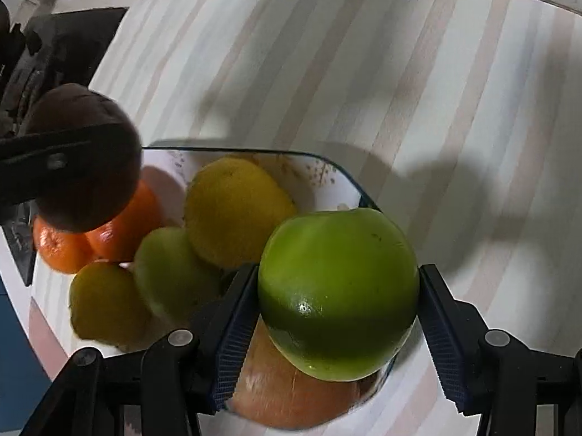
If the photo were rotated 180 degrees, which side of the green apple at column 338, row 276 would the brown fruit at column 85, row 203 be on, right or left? Right.
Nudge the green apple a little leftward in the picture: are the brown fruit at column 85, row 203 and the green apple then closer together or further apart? Closer together.
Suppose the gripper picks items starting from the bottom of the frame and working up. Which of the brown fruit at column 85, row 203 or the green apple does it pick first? The green apple.
